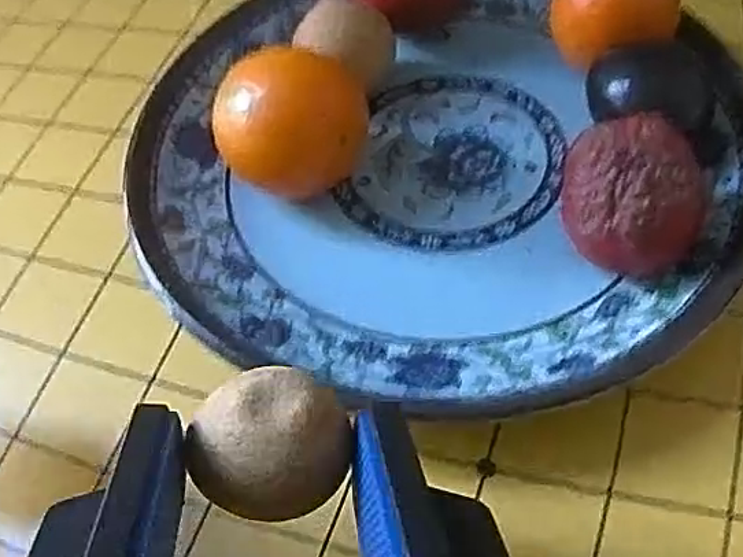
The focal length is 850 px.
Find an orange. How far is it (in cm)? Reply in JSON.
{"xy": [288, 122], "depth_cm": 17.6}
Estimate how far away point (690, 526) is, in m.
0.13
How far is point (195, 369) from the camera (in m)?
0.17
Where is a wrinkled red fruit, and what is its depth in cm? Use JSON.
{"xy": [631, 184], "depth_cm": 14.4}
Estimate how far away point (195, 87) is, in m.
0.22
